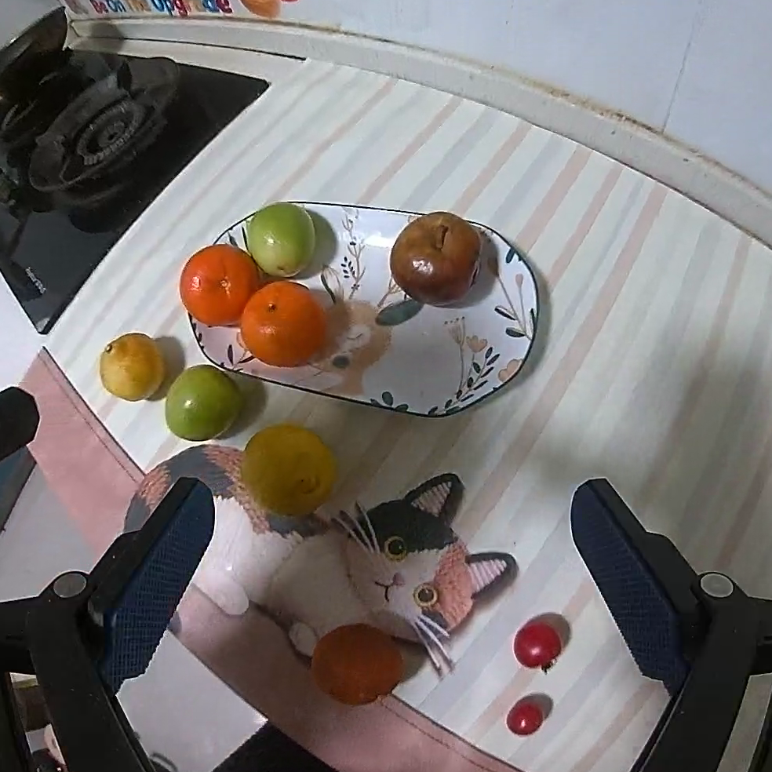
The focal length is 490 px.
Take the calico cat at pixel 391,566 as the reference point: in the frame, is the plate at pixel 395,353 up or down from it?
Up.
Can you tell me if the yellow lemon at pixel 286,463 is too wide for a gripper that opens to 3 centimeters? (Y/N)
Y.
